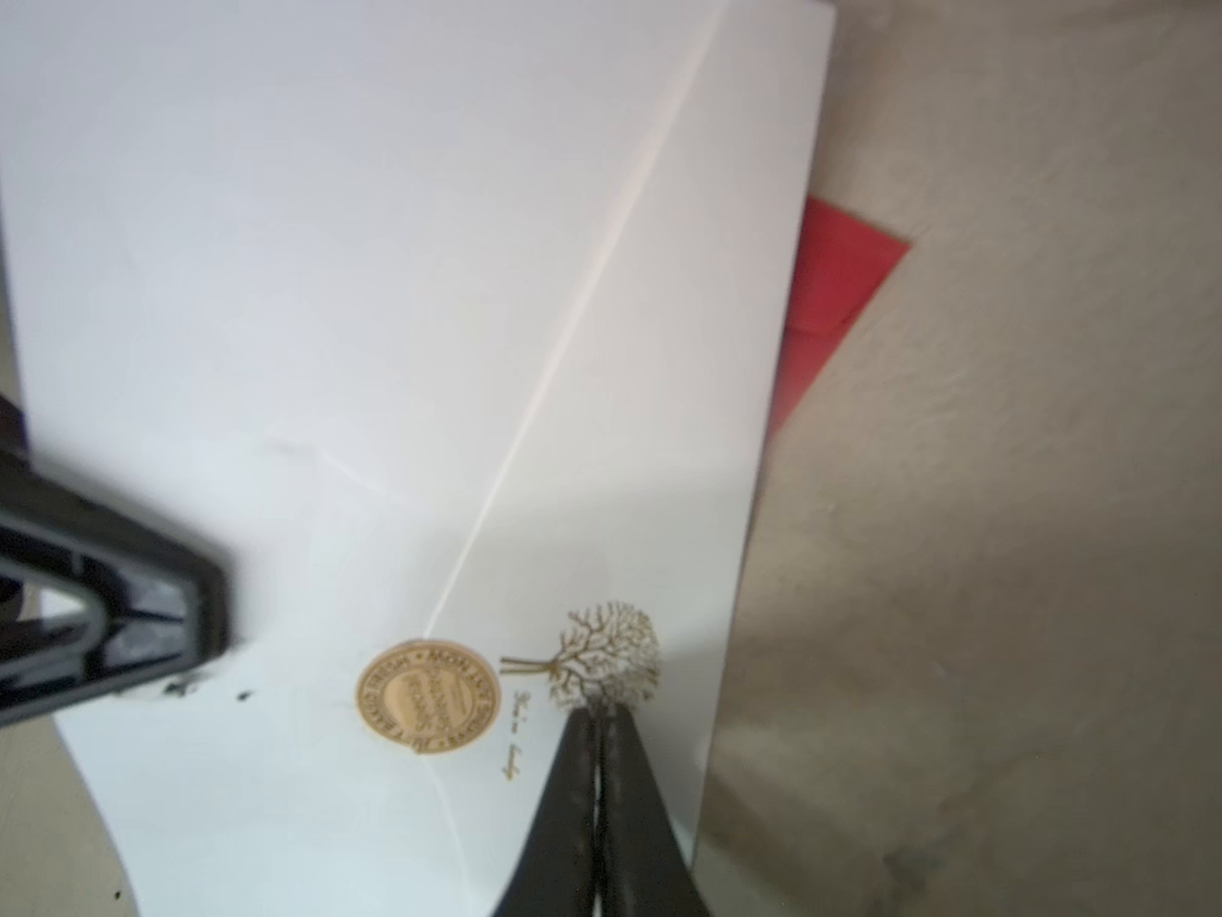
Find the true width of the round gold seal. Answer: roughly 26 mm
The red envelope seen at (x=848, y=257) is how far from the camera? Answer: roughly 80 mm
Estimate the camera's range to the round gold seal. Answer: roughly 98 mm
What's the range from the camera to the white envelope seen at (x=400, y=250)? Answer: roughly 78 mm
